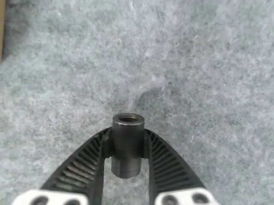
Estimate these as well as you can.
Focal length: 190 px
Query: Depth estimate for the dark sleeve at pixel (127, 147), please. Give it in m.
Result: 0.110
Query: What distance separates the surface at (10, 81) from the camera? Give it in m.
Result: 0.126
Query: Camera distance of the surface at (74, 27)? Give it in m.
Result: 0.129
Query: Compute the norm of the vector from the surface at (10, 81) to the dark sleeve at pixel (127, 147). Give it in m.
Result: 0.088
